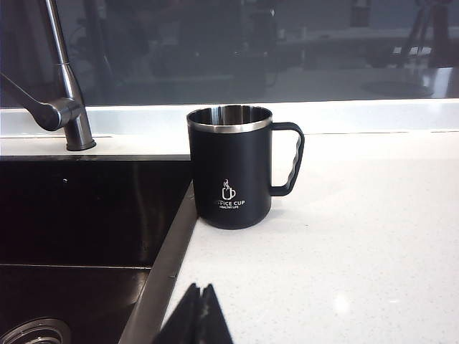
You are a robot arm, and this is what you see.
### Teleop here, how wide is the matte black mug so I can set the jaws? No need to be exact. Reply in plain English.
For the matte black mug, the width is 111 millimeters.

### How far is the matte black mug near x=232, y=167 from the steel faucet near x=64, y=86? No need to be exact. Reply in plain English.
From the matte black mug to the steel faucet it is 386 millimeters.

### Need to know the nearer one: the sink drain or the dark sink. Reply in plain English.
Checking the sink drain against the dark sink, the one with less depth is the sink drain.

### Tell me the distance between the camera and the steel faucet. No need to be exact. Reply in plain English.
The steel faucet is at a depth of 533 millimeters.

### How far does the camera sit from the matte black mug? No need to be exact. Reply in plain English.
The depth of the matte black mug is 298 millimeters.

